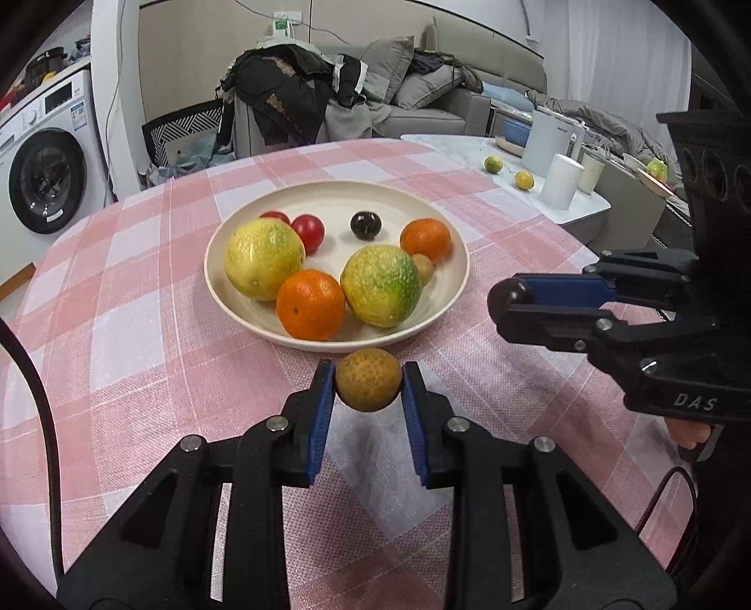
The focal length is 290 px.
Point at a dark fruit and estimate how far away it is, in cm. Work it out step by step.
Position in the image: (366, 223)
Endpoints: (350, 225), (381, 225)
Apparent span = 381 − 350 = 31 px
Real span ≈ 3.0 cm
Depth = focal length × real span ÷ apparent span = 290 × 3.0 ÷ 31 = 28.1 cm
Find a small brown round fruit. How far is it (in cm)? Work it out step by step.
Position in the image: (369, 377)
Endpoints: (368, 348), (368, 412)
Apparent span = 412 − 348 = 64 px
Real span ≈ 2.8 cm
Depth = focal length × real span ÷ apparent span = 290 × 2.8 ÷ 64 = 12.7 cm
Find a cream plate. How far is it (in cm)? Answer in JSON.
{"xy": [334, 202], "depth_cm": 32.5}
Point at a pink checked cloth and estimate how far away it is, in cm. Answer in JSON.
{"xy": [141, 363], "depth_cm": 17.0}
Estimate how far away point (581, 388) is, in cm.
18.2
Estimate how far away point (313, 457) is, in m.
0.070
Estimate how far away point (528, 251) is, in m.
0.312
